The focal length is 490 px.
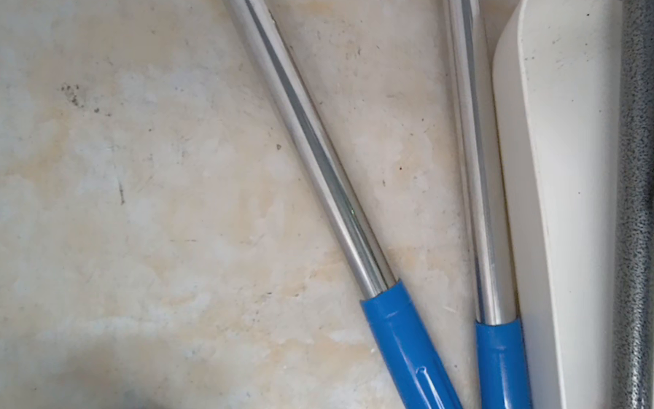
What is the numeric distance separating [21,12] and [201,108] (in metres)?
0.10

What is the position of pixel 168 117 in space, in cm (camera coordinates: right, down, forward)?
(-8.0, -4.4, 27.7)

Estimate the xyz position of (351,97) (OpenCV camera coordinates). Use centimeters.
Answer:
(1.5, -5.6, 27.1)

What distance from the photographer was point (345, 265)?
27.5 cm

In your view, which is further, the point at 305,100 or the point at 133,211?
the point at 133,211

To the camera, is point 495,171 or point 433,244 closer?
point 495,171

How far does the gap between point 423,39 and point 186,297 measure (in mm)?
182

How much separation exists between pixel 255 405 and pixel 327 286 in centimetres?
6.9

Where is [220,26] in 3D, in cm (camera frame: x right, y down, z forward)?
(-5.5, -9.0, 27.2)

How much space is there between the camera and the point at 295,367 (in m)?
0.28

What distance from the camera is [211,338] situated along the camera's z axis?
282 millimetres

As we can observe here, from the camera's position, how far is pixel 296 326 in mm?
279

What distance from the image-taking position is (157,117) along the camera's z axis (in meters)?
0.28

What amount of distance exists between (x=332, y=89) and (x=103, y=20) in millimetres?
122

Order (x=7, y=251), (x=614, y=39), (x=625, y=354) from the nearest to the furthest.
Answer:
(x=625, y=354) < (x=614, y=39) < (x=7, y=251)

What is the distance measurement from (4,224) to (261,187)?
12.6 cm

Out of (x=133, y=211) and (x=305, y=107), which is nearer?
(x=305, y=107)

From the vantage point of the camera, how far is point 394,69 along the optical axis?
26.8cm

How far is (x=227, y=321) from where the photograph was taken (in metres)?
0.28

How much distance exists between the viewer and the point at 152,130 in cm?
27.8

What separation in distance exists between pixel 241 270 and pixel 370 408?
9.9cm

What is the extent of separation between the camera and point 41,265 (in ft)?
0.93

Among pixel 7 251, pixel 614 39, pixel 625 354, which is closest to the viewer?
pixel 625 354
